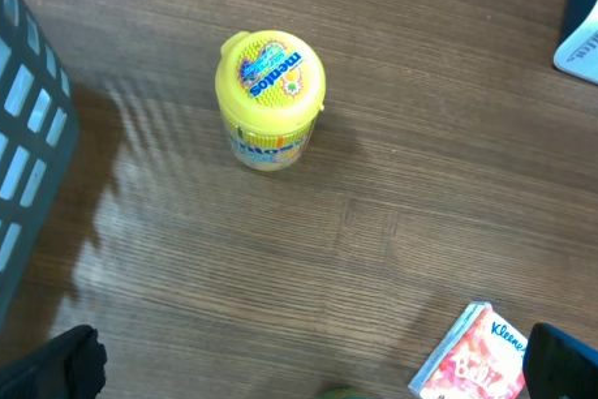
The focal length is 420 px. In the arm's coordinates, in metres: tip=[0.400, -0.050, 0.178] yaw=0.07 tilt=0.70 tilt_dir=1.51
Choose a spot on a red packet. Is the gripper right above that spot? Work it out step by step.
Red packet: pixel (468, 381)
Going straight down, the gripper lands at: (278, 318)
Error right in the picture ≈ 0.114 m
Error up in the picture ≈ -0.035 m
Picture right, in the arm's axes = (cos(yaw), sin(yaw)) = (cos(0.07), sin(0.07)) = (0.998, 0.070)
Picture up, in the arm's axes = (-sin(yaw), cos(yaw)) = (-0.070, 0.998)
Move = error right · picture right + error up · picture up = 0.114 · (0.998, 0.070) + (-0.035) · (-0.070, 0.998) = (0.116, -0.027) m
Goal = tip + move = (0.400, -0.050) + (0.116, -0.027) = (0.516, -0.077) m
Length of the move = √(0.116² + (-0.027)²) = 0.119 m
Lined up (within 0.02 m)? 0.119 ≥ 0.02, so no
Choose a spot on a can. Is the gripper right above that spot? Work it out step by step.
Can: pixel (271, 73)
Going straight down, the gripper lands at: (278, 318)
Error right in the picture ≈ -0.012 m
Error up in the picture ≈ 0.121 m
Picture right, in the arm's axes = (cos(yaw), sin(yaw)) = (cos(0.07), sin(0.07)) = (0.998, 0.070)
Picture up, in the arm's axes = (-sin(yaw), cos(yaw)) = (-0.070, 0.998)
Move = error right · picture right + error up · picture up = -0.012 · (0.998, 0.070) + 0.121 · (-0.070, 0.998) = (-0.020, 0.120) m
Goal = tip + move = (0.400, -0.050) + (-0.020, 0.120) = (0.380, 0.070) m
Length of the move = √((-0.020)² + 0.120²) = 0.122 m
Lined up (within 0.02 m)? 0.122 ≥ 0.02, so no
